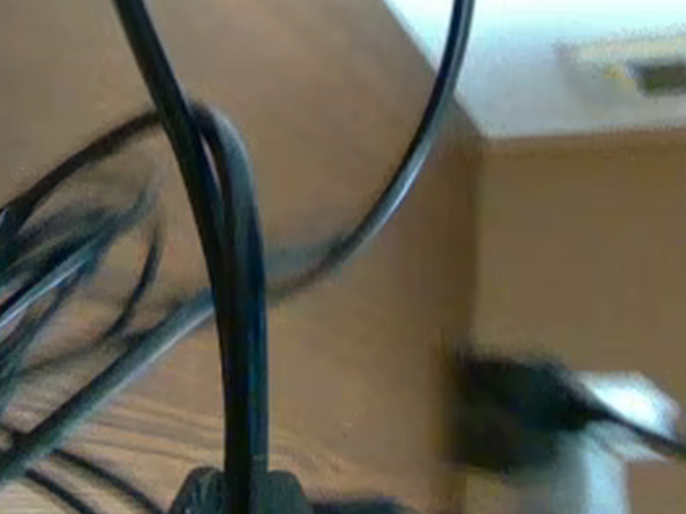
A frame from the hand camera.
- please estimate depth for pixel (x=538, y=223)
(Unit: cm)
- 105 cm
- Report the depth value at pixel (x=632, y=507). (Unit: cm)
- 94 cm
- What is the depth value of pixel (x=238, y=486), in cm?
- 9 cm
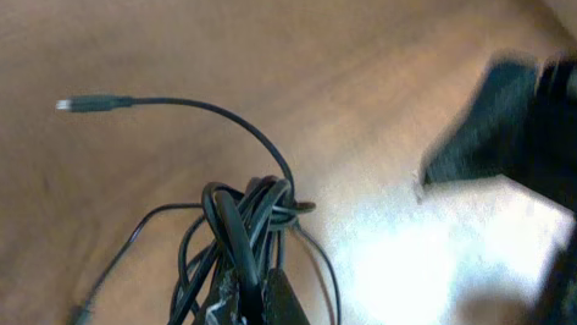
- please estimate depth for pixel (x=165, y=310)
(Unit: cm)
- 27 cm
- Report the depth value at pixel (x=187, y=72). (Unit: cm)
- 35 cm
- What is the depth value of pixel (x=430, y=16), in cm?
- 57 cm
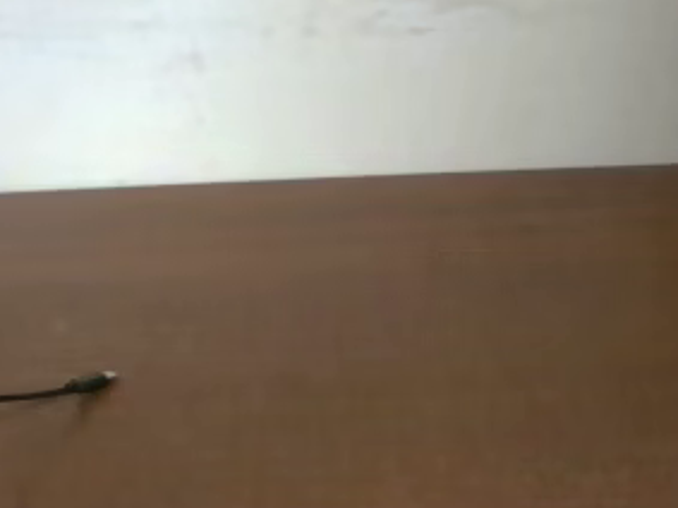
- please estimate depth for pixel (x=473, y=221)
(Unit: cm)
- 55 cm
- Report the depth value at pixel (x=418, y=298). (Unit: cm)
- 46 cm
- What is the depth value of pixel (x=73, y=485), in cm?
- 34 cm
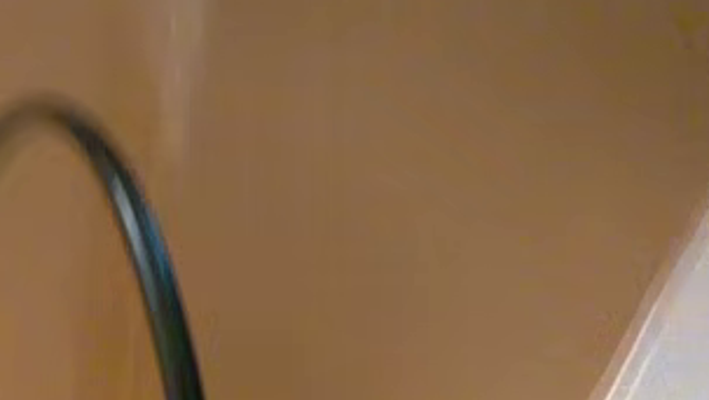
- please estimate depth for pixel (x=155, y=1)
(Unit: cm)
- 27 cm
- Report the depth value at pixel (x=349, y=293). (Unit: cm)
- 42 cm
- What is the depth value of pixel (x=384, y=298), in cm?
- 43 cm
